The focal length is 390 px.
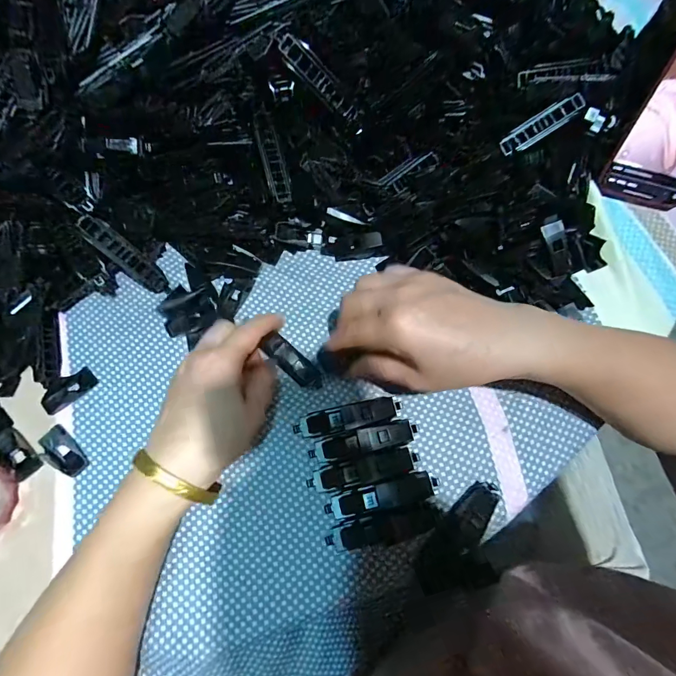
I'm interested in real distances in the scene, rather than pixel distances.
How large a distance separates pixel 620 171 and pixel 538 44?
131 mm

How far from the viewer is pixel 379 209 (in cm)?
32.5

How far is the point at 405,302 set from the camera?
0.768 ft

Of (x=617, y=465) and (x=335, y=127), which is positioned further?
(x=617, y=465)

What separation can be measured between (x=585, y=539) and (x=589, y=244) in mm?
385

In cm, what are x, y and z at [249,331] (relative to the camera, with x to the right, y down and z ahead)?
(-6.3, -0.4, 27.6)

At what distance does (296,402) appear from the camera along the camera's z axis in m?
0.30

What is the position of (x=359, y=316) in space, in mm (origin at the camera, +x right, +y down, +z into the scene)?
(14, -14, 256)

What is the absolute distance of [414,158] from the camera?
0.33 metres

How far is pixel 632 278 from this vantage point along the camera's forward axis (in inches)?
12.95

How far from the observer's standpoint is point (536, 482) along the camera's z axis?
284mm

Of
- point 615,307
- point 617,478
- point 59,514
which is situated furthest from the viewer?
point 617,478

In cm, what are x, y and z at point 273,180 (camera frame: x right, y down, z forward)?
(-5.2, -12.7, 31.2)

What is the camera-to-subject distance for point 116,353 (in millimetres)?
316

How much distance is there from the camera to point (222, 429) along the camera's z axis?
23.4 centimetres

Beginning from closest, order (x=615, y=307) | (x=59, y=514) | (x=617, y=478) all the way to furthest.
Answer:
(x=59, y=514), (x=615, y=307), (x=617, y=478)

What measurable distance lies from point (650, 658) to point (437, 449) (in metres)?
0.16

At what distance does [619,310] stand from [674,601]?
206mm

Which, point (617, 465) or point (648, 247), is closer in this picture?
point (648, 247)

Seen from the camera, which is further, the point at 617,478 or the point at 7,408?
the point at 617,478

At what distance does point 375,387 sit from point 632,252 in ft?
0.84

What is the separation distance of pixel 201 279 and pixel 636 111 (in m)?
0.39

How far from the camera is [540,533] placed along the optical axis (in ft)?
1.59
